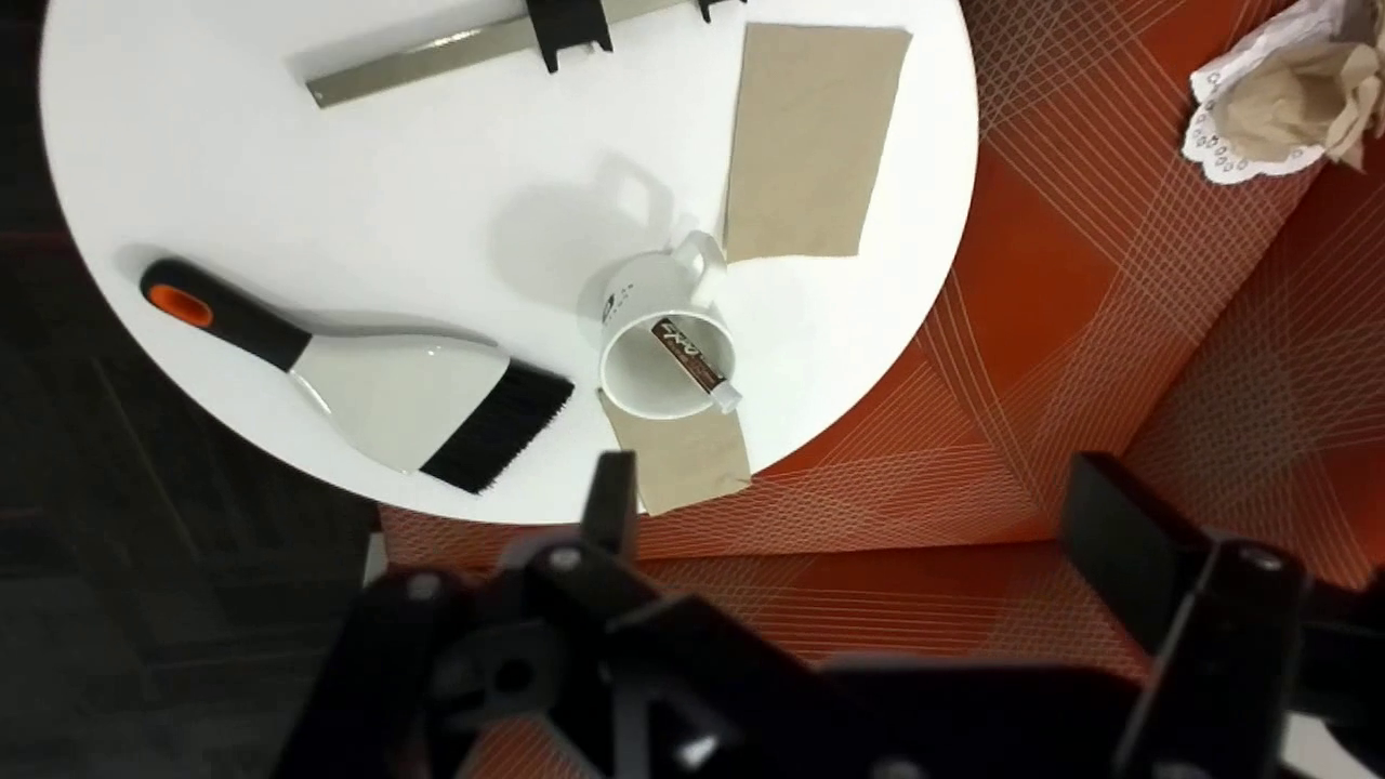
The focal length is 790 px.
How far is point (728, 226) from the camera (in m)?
0.576
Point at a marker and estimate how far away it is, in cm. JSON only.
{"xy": [689, 354], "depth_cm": 54.7}
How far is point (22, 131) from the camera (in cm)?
96.4
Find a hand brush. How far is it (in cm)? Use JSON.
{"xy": [400, 388], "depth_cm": 58.9}
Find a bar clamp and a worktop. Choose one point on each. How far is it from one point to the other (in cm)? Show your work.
Bar clamp: pixel (493, 44), depth: about 45.6 cm
Worktop: pixel (400, 206), depth: about 51.8 cm
Difference in the image plane: about 10.9 cm
Depth difference = 51.8 - 45.6 = 6.2 cm
Straight-line distance = sqrt(difference in the image plane^2 + depth difference^2) = sqrt(10.9^2 + 6.2^2) = 12.5 cm
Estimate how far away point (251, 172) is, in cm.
48.3
